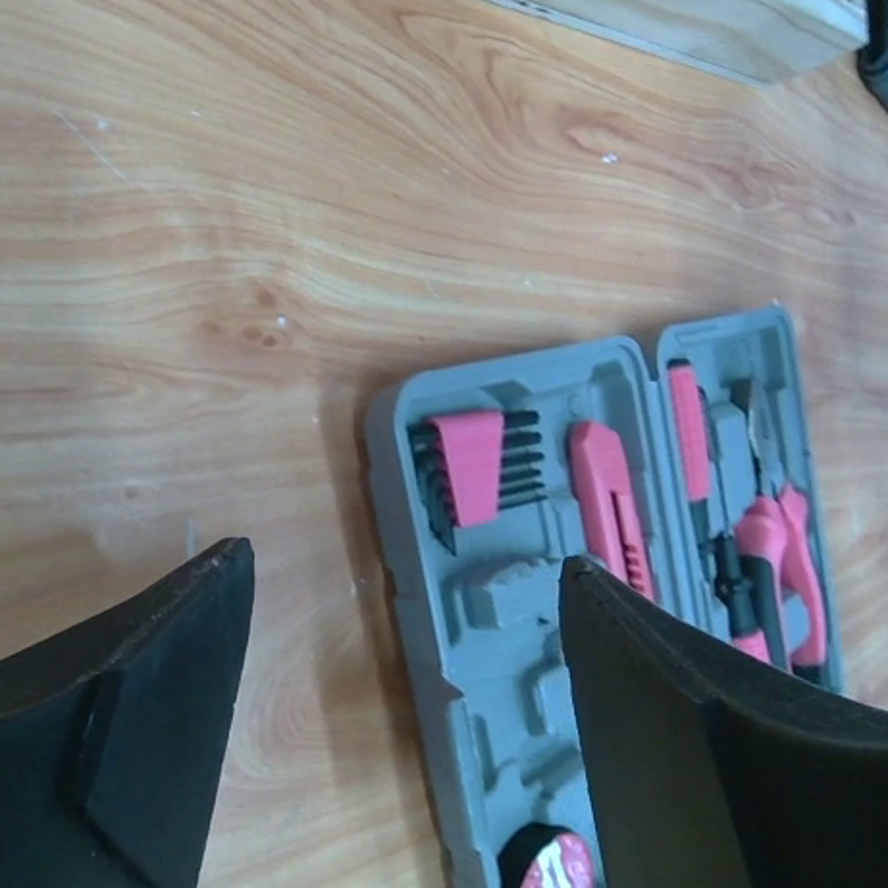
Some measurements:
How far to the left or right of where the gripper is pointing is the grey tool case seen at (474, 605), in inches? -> Approximately 0.8 inches to the right.
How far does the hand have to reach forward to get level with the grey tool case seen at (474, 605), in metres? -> The grey tool case seen at (474, 605) is 0.033 metres ahead.
